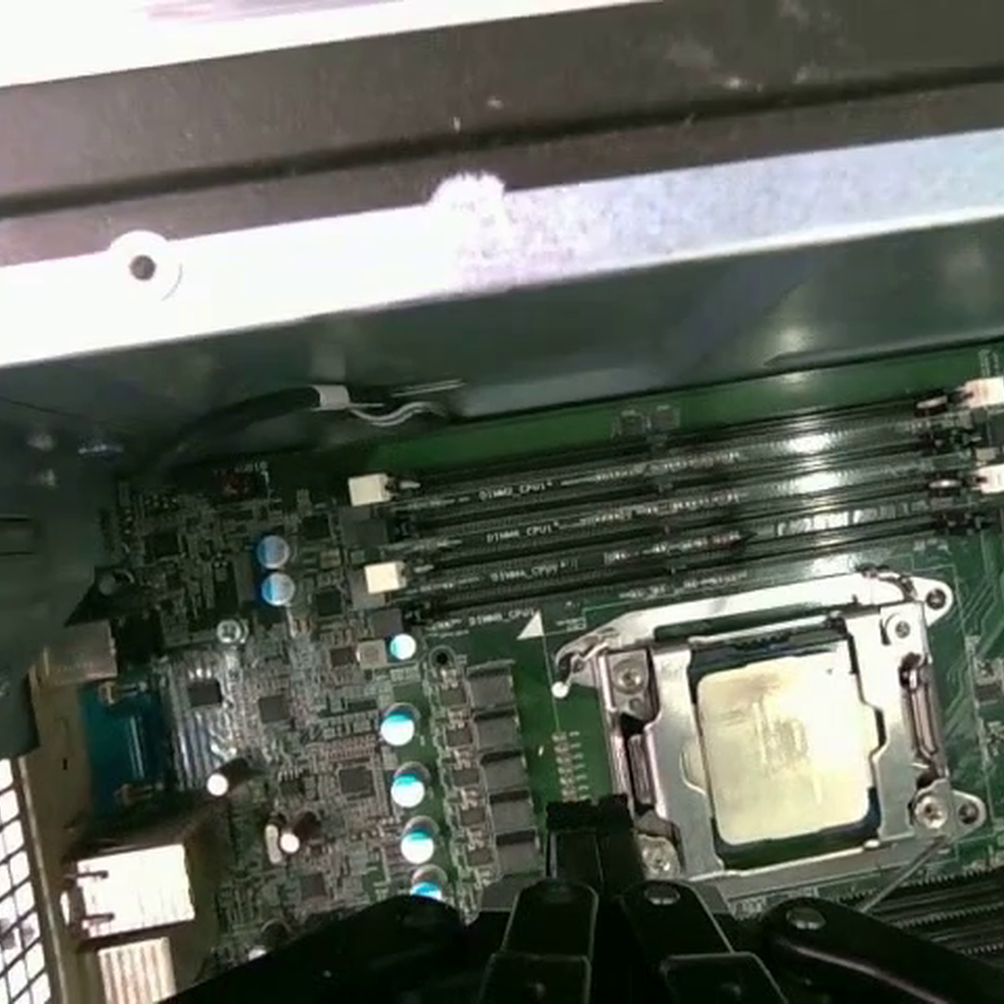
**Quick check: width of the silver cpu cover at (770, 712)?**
Approx. 3.2 in

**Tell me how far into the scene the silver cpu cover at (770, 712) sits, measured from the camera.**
Approx. 7.9 in

